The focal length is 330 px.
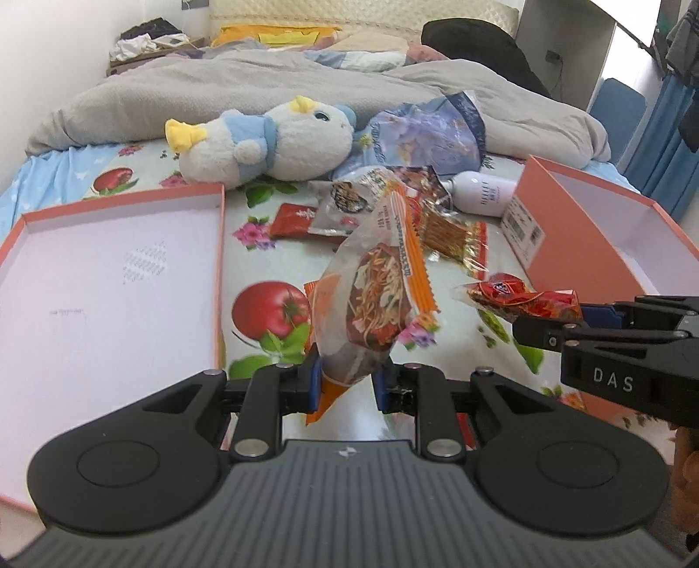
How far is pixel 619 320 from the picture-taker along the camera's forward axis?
0.147 metres

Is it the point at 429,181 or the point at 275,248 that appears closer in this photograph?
the point at 275,248

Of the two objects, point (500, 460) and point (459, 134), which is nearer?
point (500, 460)

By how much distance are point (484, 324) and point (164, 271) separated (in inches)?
12.62

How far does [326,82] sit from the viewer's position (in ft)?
1.905

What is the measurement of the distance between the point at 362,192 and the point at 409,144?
0.468 ft

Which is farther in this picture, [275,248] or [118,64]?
[118,64]

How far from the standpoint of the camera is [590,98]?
54.50 inches

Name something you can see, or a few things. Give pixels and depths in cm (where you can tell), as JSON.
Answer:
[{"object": "white bottle", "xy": [480, 192], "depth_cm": 39.9}, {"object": "orange snack packet", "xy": [375, 296], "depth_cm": 11.3}, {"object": "open orange box lid", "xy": [218, 244]}, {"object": "plush toy", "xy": [266, 139], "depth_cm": 36.2}, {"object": "tissue pack", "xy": [432, 131], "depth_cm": 42.7}]

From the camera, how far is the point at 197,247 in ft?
1.038

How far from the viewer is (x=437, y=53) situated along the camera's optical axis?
0.904 m

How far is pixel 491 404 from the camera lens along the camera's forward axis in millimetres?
77

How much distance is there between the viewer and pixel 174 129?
0.995 ft

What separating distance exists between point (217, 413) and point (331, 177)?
372 millimetres

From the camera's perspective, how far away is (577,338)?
12.3 cm

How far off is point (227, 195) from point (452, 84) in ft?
2.202

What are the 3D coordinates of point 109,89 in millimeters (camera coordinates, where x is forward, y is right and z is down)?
(426, -463, -356)

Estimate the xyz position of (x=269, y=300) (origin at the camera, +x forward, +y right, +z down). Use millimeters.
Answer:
(287, -71, 24)
